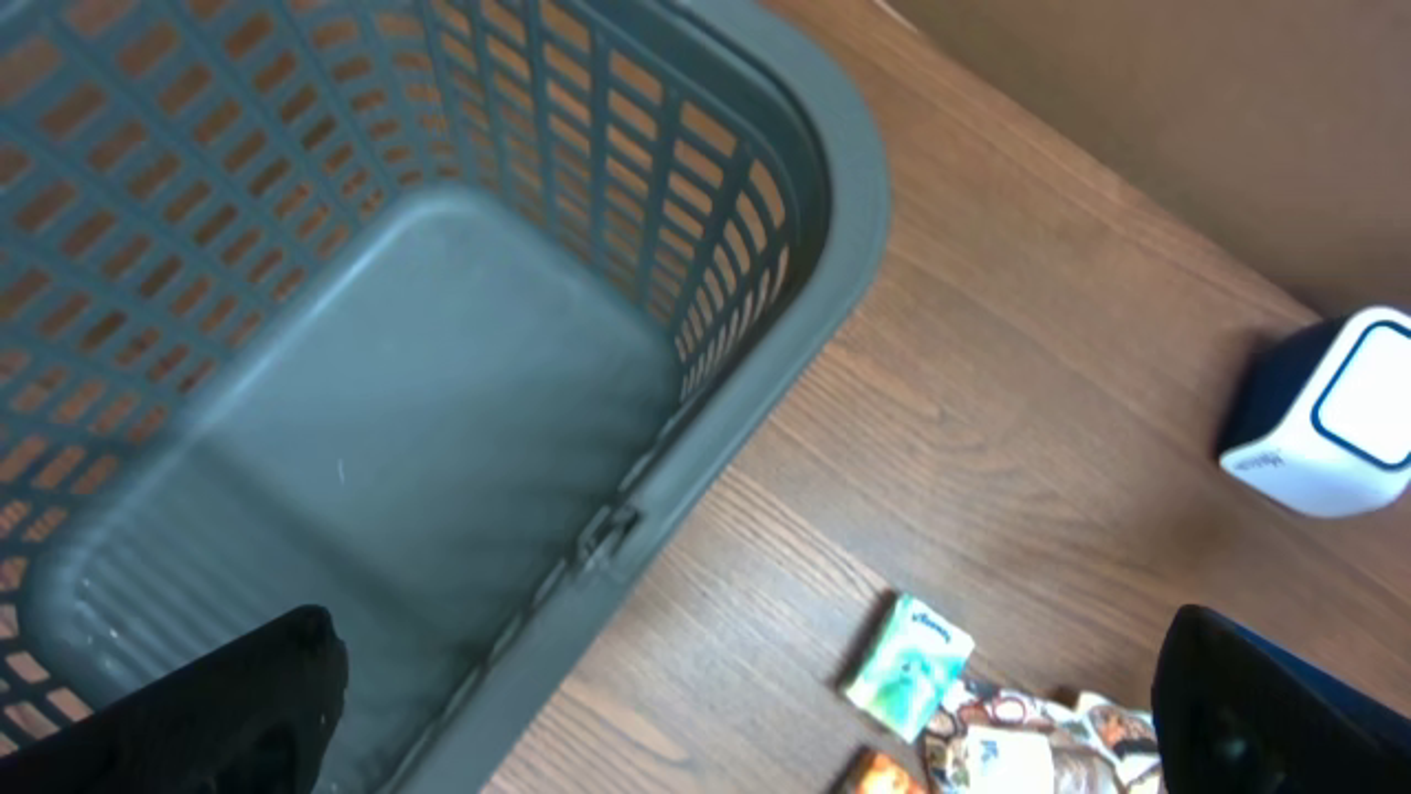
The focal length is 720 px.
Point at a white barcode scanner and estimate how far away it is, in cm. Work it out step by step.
Pixel: (1315, 440)
Opposite edges: (1315, 327), (1315, 514)
Span in pixels = 514 - 327 = 187 px
Real span ~ 13.1 cm
Distance = focal length * real span / span in pixels = 720 * 13.1 / 187 = 50.4 cm
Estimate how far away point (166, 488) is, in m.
0.416
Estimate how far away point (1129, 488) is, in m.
0.511
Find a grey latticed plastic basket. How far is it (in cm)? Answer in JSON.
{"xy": [444, 245], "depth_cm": 46.6}
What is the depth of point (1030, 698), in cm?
46.1
